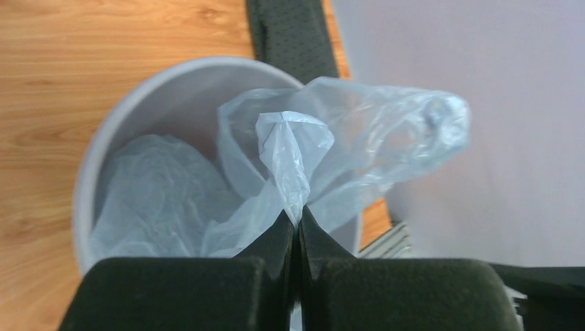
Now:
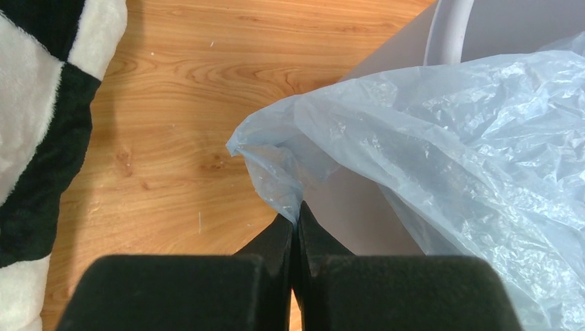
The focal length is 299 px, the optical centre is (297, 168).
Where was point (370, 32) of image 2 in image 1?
hidden
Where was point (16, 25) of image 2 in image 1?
out of view
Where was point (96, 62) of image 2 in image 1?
out of view
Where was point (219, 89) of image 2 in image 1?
[14, 158]
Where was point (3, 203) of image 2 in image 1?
out of view
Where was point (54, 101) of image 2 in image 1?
out of view
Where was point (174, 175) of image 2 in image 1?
out of view
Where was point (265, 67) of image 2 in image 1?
[67, 127]
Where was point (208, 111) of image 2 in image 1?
[4, 181]
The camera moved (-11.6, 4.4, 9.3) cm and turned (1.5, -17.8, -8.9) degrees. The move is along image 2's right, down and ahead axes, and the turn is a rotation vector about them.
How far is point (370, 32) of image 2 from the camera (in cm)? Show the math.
Same point in image 1: hidden, so can't triangulate
Depth by eye ≈ 42.7 cm
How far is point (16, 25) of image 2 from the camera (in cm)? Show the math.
Same point in image 1: out of view, so can't triangulate
Depth by eye ≈ 16.3 cm
